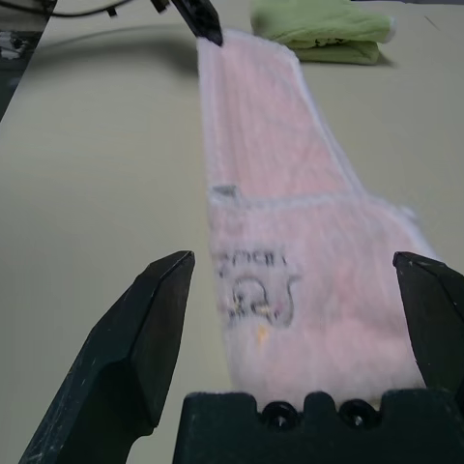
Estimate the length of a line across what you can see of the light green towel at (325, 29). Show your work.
Physical size ≈ 18.2 cm
Endpoints: (252, 25), (392, 34)
Size in pixels = √((392 − 252)² + (34 − 25)²) = 140 px
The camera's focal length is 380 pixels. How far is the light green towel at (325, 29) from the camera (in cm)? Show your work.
Distance = focal length × physical size ÷ size in pixels = 380 × 18.2 ÷ 140 = 49.4 cm
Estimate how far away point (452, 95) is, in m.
0.45
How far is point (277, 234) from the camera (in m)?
0.23
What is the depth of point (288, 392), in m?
0.17
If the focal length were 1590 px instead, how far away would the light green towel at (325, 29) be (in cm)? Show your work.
Distance = focal length × physical size ÷ size in pixels = 1590 × 18.2 ÷ 140 = 206.7 cm
